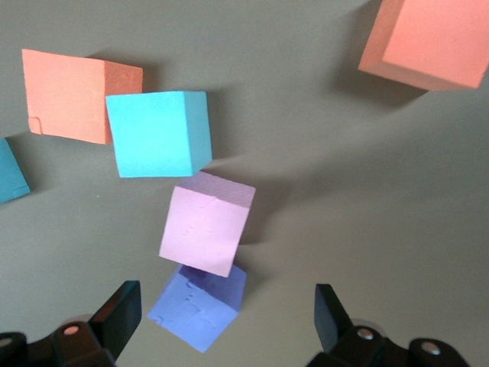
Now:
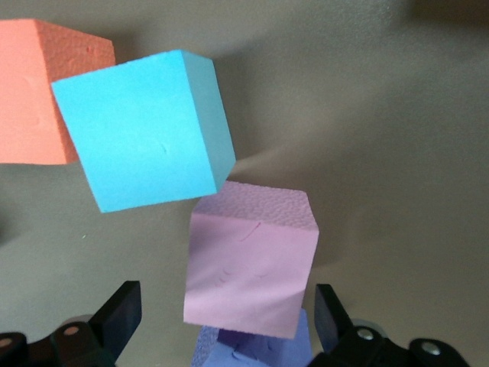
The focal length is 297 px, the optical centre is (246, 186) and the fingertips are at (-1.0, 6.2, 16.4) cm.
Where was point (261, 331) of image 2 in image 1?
[207, 269]
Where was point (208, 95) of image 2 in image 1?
[198, 116]
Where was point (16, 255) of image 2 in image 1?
[44, 203]
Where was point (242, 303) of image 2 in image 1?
[197, 249]
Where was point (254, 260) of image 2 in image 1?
[208, 221]
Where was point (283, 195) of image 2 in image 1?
[238, 187]
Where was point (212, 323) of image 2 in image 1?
[177, 259]
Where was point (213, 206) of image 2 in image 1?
[189, 185]
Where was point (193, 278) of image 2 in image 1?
[169, 227]
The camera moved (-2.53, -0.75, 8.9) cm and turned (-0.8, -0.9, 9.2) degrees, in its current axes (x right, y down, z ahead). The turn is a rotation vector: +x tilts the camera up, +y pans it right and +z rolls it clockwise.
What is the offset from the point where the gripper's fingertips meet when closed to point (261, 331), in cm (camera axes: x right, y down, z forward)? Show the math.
Same point in image 1: (207, 269)
Lens distortion: small
Without the rotation = (207, 269) rotated by (0.8, 0.9, -9.2) degrees = (225, 269)
Shift in y = 269 − 331 = -62 px
Pixels from centre = 269 − 186 = 83 px
Depth = (focal length × move down − pixels from centre × move ahead) / shift = (297 × (-0.75) − 83 × 8.9) / (-62) = (-222.75 − 738.7) / (-62) = -961.45 / (-62) = 15.5 cm
Right of the camera = (x − centre x) × depth / focal length = (261 − 246) × 15.5 / 297 = 0.8 cm
Down from the camera = (y − centre y) × depth / focal length = (331 − 186) × 15.5 / 297 = 7.6 cm
From the fingertips = (right, down, depth) − fingertips = (0.8, 7.6, 15.5) − (-1.0, 6.2, 16.4) = (1.8, 1.4, -0.9) cm
If I closed now, would that point be between the fingertips? maybe
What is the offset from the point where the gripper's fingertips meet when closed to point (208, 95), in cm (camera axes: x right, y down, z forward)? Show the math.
Same point in image 1: (198, 116)
Lens distortion: small
Without the rotation = (198, 116) rotated by (0.8, 0.9, -9.2) degrees = (192, 120)
Shift in y = 120 − 95 = 25 px
Pixels from centre = 120 − 186 = -66 px
Depth = (focal length × move down − pixels from centre × move ahead) / shift = (297 × (-0.75) − (-66) × 8.9) / 25 = (-222.75 − (-587.4)) / 25 = 364.65 / 25 = 14.6 cm
Right of the camera = (x − centre x) × depth / focal length = (208 − 246) × 14.6 / 297 = -1.9 cm
Down from the camera = (y − centre y) × depth / focal length = (95 − 186) × 14.6 / 297 = -4.5 cm
From the fingertips = (right, down, depth) − fingertips = (-1.9, -4.5, 14.6) − (-1.0, 6.2, 16.4) = (-0.9, -10.7, -1.8) cm
If I closed now, would that point be between the fingertips? no
